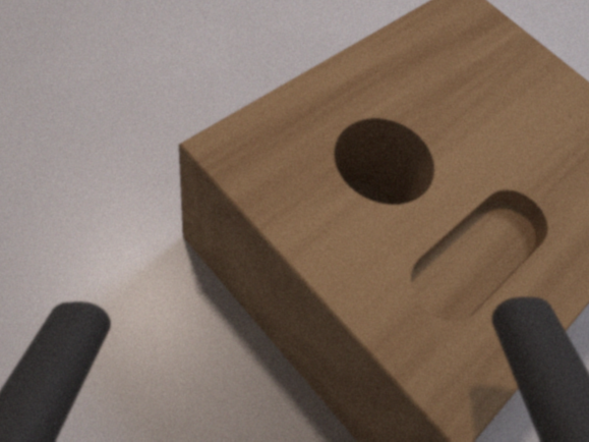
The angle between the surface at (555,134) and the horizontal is 0°.
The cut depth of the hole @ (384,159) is 3.5 centimetres.
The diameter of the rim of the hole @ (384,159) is 2.9 centimetres.
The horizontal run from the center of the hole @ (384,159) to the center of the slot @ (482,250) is 3.6 centimetres.
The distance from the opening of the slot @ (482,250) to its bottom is 0.7 centimetres.
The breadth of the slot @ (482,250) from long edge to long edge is 1.9 centimetres.
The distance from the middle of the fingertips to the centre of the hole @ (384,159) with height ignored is 5.8 centimetres.
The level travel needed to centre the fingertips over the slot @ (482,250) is 5.7 centimetres.
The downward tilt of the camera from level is 61°.
